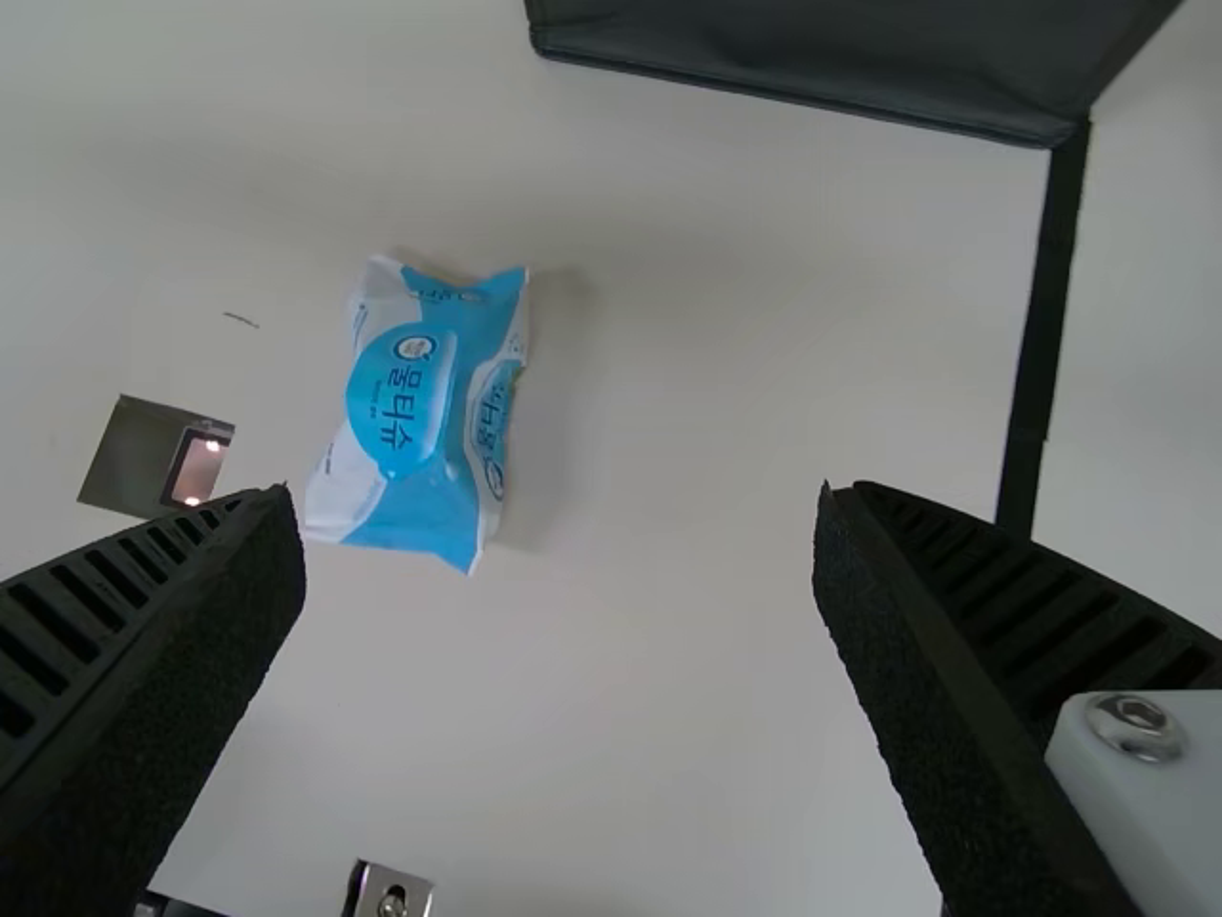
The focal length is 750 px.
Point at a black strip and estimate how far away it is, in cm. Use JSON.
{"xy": [1066, 170], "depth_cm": 39.4}
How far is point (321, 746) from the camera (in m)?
0.355
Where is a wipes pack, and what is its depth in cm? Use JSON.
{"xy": [409, 478], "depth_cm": 32.5}
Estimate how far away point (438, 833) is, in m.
0.343
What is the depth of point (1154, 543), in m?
0.351
